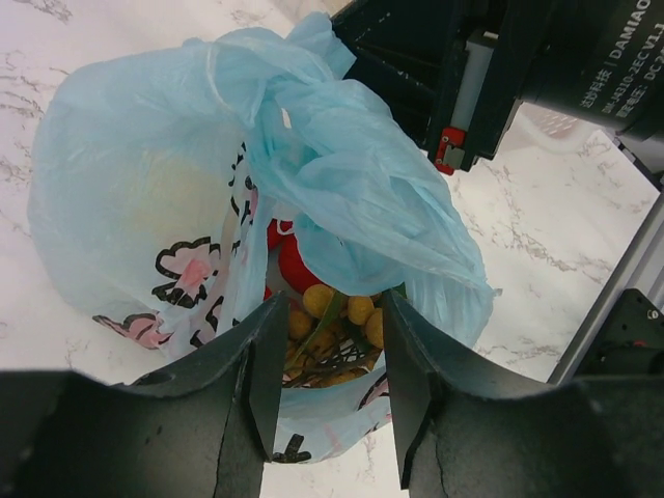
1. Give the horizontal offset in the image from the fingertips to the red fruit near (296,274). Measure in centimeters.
left: 3.2
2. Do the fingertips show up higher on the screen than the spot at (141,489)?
yes
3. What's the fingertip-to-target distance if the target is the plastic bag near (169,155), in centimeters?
8.1
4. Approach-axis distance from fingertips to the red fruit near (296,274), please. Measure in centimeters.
11.6
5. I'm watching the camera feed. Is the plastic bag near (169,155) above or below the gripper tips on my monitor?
above
